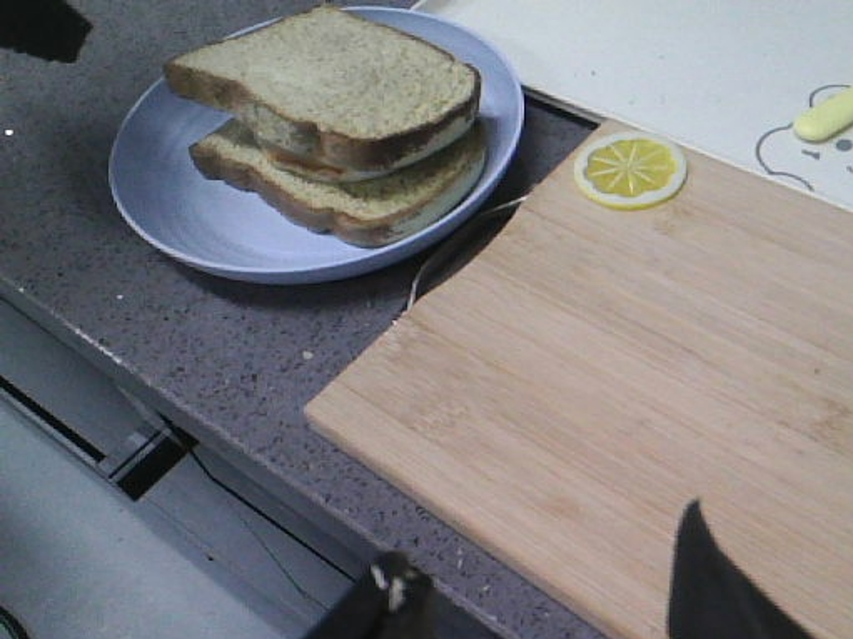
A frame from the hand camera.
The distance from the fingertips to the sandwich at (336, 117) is 33.0 centimetres.
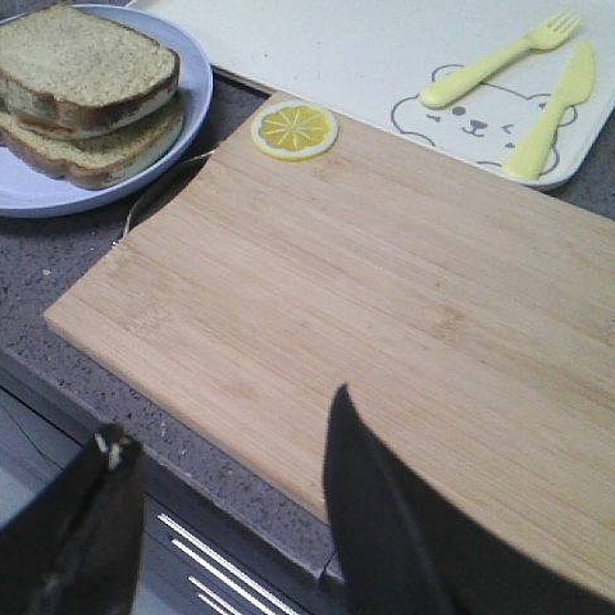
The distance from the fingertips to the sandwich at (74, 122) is 31.8 centimetres.
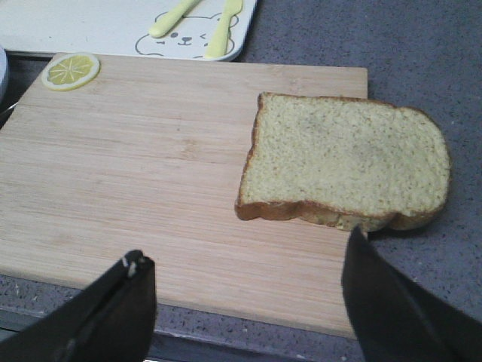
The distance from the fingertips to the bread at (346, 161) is 16.8 centimetres.
